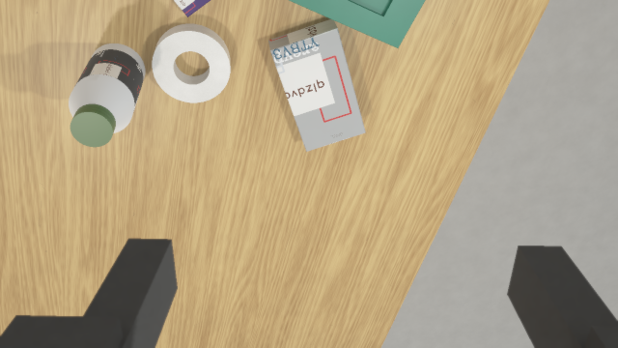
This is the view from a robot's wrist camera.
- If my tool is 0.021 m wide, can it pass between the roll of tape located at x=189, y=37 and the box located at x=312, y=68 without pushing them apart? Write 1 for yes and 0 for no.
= 1
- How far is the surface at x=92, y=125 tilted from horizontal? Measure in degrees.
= 0
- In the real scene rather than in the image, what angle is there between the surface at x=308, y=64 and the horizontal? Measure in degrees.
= 0
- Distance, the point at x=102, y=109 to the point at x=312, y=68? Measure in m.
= 0.185
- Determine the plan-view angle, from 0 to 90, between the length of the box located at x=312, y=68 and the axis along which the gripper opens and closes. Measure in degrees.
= 73
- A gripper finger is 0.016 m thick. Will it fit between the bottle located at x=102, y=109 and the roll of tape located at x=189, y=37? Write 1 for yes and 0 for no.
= 0
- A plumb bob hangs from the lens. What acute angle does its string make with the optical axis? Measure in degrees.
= 35
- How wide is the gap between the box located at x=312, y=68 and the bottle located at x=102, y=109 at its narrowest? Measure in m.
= 0.116
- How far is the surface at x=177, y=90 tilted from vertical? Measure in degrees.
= 90
